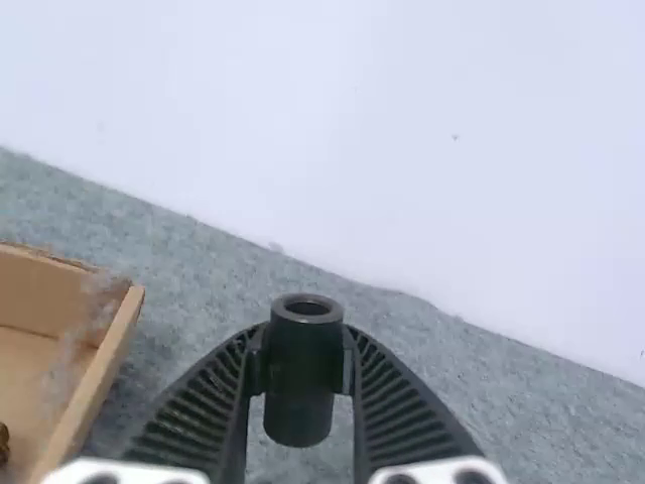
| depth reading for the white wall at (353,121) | 14.6 in |
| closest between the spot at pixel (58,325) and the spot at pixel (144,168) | the spot at pixel (58,325) |
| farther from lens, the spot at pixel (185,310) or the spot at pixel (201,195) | the spot at pixel (201,195) |
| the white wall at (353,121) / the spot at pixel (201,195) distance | 5.8 in |
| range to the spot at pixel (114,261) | 13.1 in |
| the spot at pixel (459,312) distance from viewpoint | 18.2 in |
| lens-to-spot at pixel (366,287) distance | 17.2 in |
